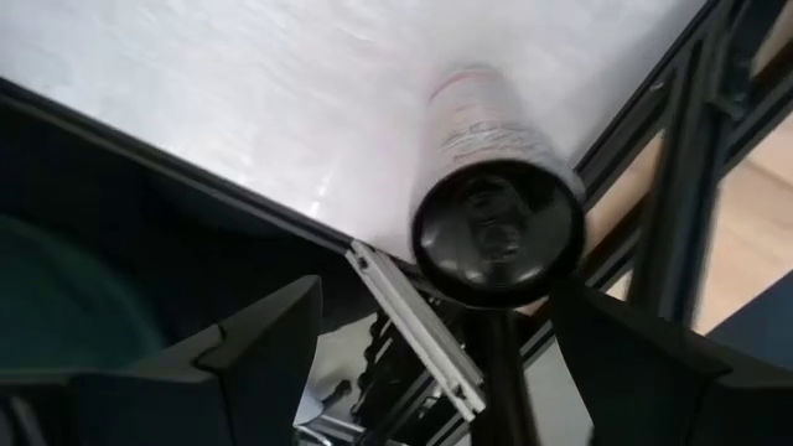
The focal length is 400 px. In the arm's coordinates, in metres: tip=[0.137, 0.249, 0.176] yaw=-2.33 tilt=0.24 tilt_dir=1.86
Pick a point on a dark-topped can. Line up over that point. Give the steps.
Dark-topped can: at (497, 229)
Going straight down, the gripper lands at: (446, 254)
Error right in the image ≈ 0.014 m
Error up in the image ≈ 0.008 m
Image right, in the arm's axes = (cos(yaw), sin(yaw)) = (cos(-2.33), sin(-2.33)) = (-0.688, -0.725)
Image up, in the arm's axes = (-sin(yaw), cos(yaw)) = (0.725, -0.688)
Move = error right * image right + error up * image up = 0.014 * (-0.688, -0.725) + 0.008 * (0.725, -0.688) = (-0.004, -0.016) m
Goal = tip + move = (0.137, 0.249) + (-0.004, -0.016) = (0.133, 0.233) m
Length of the move = sqrt((-0.004)^2 + (-0.016)^2) = 0.016 m
Lined up to begin with (within 0.02 m)? 0.016 < 0.02, so yes
